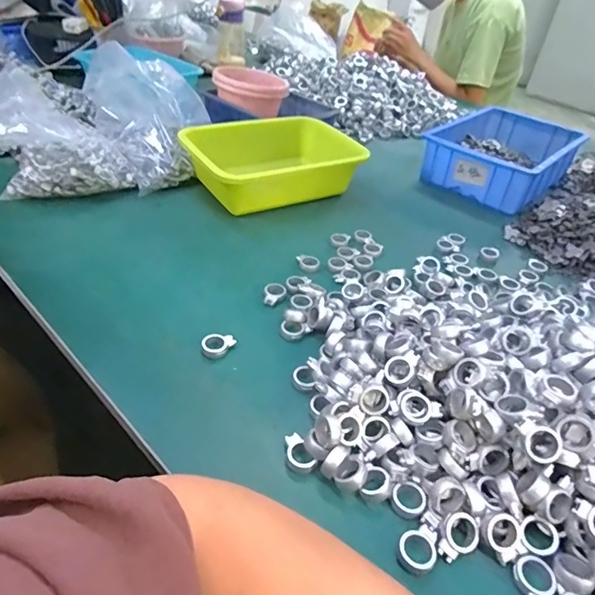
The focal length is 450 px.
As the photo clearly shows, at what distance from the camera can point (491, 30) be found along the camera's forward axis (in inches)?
46.54

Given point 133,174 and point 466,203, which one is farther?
point 466,203

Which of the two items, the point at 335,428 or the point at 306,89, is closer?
the point at 335,428

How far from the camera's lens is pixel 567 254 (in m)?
0.636

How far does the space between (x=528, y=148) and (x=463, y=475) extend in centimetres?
79.3

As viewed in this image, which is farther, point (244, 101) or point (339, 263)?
point (244, 101)

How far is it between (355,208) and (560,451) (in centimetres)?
49.7

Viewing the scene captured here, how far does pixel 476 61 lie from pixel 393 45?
10.18 inches

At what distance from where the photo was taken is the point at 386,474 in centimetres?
34.7

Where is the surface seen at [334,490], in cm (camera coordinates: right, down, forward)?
(2.9, 15.1, 35.5)

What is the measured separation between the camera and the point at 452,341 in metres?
0.407

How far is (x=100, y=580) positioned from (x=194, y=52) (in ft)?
4.306

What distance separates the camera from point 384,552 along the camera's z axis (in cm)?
32.3

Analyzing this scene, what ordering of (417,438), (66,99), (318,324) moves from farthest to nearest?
(66,99) > (318,324) > (417,438)

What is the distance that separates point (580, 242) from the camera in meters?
0.638

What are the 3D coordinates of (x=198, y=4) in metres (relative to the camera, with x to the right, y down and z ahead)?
(-0.319, -0.944, 1.461)

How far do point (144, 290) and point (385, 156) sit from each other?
593 millimetres

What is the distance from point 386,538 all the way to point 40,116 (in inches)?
29.74

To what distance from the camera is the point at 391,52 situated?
136.1 cm

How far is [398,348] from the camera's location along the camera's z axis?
0.404 m

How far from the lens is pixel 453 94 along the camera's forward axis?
1306 mm

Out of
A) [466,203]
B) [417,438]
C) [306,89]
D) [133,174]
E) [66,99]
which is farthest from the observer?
[306,89]

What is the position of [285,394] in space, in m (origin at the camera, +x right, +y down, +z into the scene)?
(-0.011, 0.090, 0.419)
